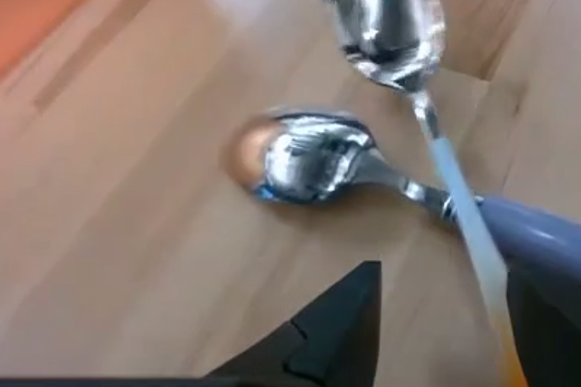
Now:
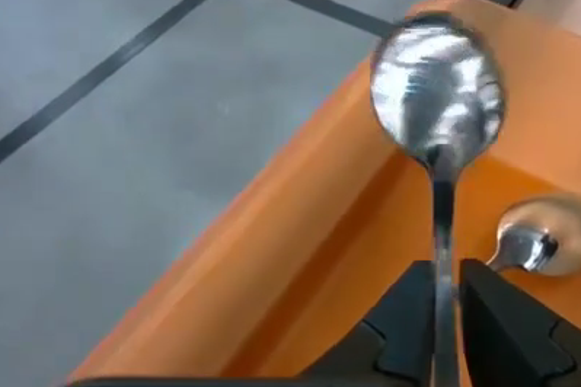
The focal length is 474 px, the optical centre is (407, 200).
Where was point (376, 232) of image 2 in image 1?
out of view
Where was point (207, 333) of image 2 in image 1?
out of view
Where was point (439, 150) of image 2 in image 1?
moved
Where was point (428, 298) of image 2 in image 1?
on the gripper
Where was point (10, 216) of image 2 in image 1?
out of view
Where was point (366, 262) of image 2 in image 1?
out of view
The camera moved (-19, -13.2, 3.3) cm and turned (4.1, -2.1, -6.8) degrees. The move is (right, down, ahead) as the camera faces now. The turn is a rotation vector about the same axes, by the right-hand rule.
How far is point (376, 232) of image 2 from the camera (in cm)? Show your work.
Same point in image 1: out of view, so can't triangulate
Estimated depth ≈ 18.1 cm
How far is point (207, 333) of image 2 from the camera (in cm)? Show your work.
Same point in image 1: out of view, so can't triangulate
Estimated depth ≈ 13.1 cm
